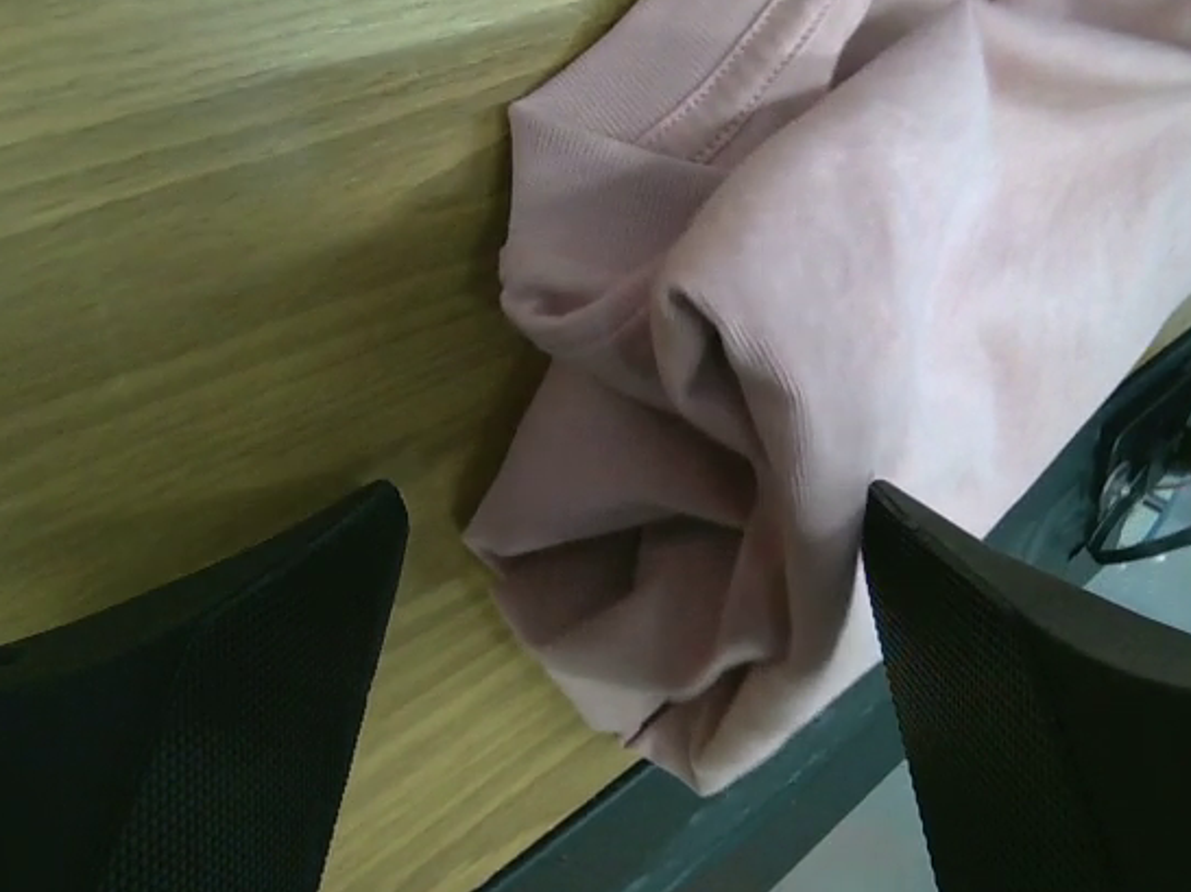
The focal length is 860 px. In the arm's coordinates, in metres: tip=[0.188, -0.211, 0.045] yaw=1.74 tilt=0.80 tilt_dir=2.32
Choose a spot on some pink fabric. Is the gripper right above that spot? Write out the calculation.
Pink fabric: at (886, 184)
Going straight down, the gripper lands at: (616, 493)
Offset right in the picture ~ 0.042 m
Offset up in the picture ~ 0.052 m
Picture right, in the arm's axes = (cos(yaw), sin(yaw)) = (cos(1.74), sin(1.74)) = (-0.168, 0.986)
Picture up, in the arm's axes = (-sin(yaw), cos(yaw)) = (-0.986, -0.168)
Move = offset right * picture right + offset up * picture up = 0.042 * (-0.168, 0.986) + 0.052 * (-0.986, -0.168) = (-0.058, 0.033) m
New position = tip + move = (0.188, -0.211) + (-0.058, 0.033) = (0.130, -0.178) m
Distance to move = sqrt((-0.058)**2 + 0.033**2) = 0.067 m
Lined up (within 0.02 m)? 0.067 >= 0.02, so no
